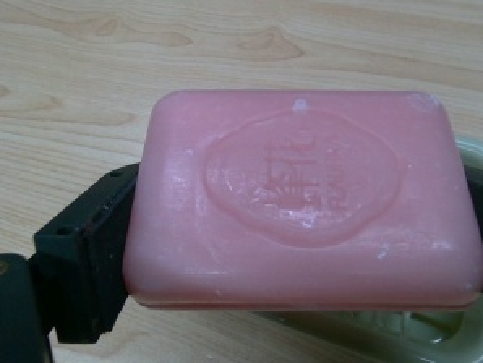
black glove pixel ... no black glove visible
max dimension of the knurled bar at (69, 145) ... not visible
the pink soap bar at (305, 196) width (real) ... 48 millimeters
